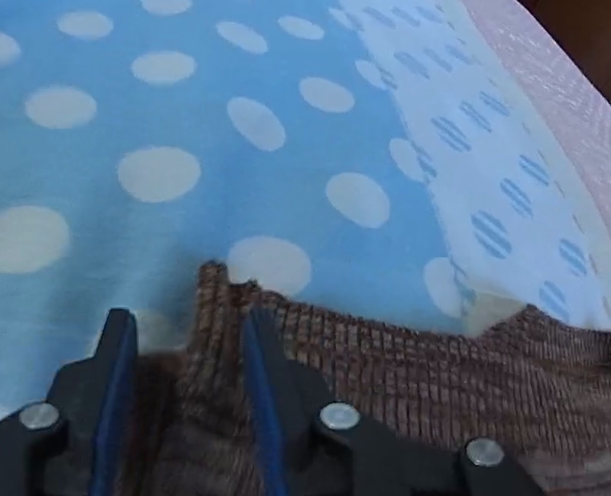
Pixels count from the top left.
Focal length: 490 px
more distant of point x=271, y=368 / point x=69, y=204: Point x=69, y=204.
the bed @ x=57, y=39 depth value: 8.2 in.
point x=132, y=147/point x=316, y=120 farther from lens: Point x=316, y=120.
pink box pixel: No pink box visible.
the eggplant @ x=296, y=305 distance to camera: Not visible.
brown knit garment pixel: x=480, y=408
